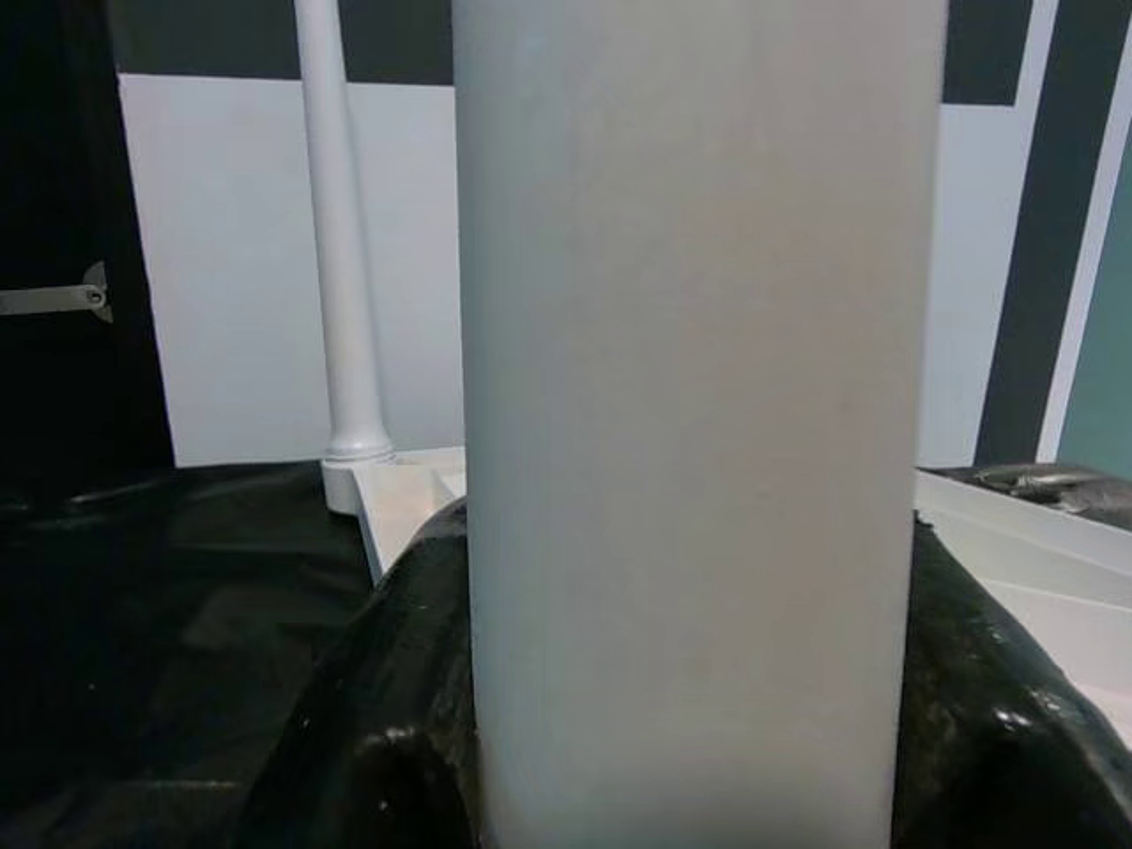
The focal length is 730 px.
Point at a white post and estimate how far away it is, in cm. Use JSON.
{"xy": [697, 175], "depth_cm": 5.3}
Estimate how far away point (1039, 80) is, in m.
0.661
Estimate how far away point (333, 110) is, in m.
0.510
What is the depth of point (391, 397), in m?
0.575
